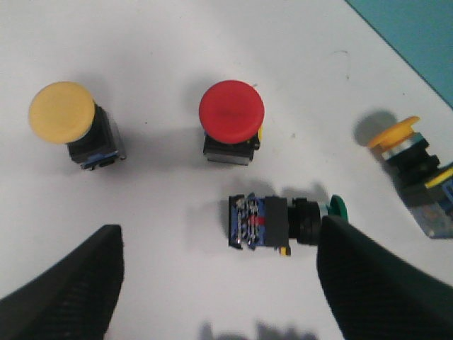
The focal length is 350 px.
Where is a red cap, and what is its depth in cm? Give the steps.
Position in the image: (231, 106)
Opposite edges: (199, 111), (263, 111)
Size in the image = 263 − 199 = 64 px
Real size ≈ 3.8 cm
Depth = focal length × real size / size in the image = 350 × 3.8 / 64 = 20.8 cm
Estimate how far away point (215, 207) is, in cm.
26.1
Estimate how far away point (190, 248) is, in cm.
25.4
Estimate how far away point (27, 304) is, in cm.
6.9
